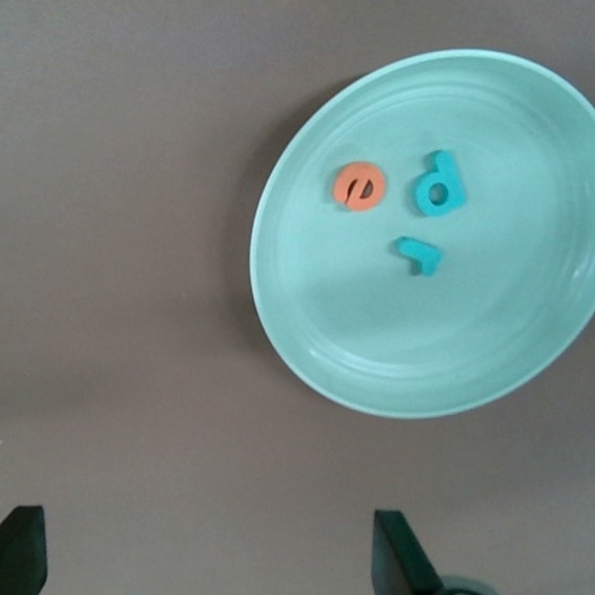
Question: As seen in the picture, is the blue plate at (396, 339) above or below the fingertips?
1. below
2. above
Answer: 2. above

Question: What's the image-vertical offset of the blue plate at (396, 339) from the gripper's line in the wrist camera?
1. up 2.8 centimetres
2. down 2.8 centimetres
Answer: 1. up 2.8 centimetres

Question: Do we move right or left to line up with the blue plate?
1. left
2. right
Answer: 2. right

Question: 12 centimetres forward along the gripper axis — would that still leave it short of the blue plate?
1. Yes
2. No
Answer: 1. Yes

